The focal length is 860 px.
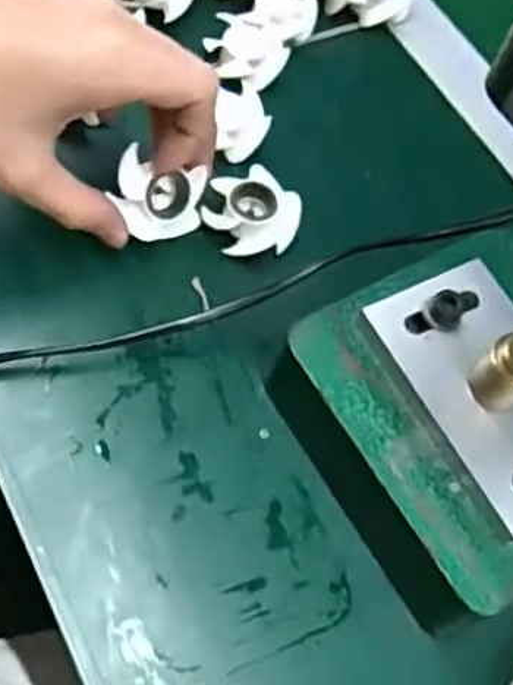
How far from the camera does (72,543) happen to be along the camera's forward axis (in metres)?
0.332

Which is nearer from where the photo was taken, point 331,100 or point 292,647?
point 292,647

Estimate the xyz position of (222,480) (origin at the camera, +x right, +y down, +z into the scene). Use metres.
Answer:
(-0.014, 0.056, 0.353)

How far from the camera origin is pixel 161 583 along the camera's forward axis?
333 millimetres

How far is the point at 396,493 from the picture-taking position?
1.055ft

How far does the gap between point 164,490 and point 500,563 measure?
12.8 cm

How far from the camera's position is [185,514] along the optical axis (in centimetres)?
34.4

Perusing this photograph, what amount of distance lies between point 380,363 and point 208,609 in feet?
0.379

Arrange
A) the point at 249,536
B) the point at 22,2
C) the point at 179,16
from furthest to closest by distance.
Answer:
the point at 179,16
the point at 249,536
the point at 22,2

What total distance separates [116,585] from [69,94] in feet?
0.610

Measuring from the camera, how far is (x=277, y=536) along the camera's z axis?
1.142 ft

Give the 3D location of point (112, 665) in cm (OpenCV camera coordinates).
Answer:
(-5.2, 11.6, 31.5)

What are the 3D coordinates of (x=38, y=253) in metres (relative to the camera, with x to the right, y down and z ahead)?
(-0.103, -0.042, 0.398)

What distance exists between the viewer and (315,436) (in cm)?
34.4

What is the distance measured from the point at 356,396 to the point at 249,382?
0.202 feet

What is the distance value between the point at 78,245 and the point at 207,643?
185 mm

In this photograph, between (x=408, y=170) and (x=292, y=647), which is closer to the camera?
(x=292, y=647)

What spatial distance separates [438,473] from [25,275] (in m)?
0.206

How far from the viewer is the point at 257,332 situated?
389mm

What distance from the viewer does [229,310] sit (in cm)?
36.6

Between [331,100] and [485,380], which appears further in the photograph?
[331,100]

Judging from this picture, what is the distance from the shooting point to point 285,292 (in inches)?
14.52

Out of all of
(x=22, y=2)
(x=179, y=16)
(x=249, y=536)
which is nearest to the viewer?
(x=22, y=2)
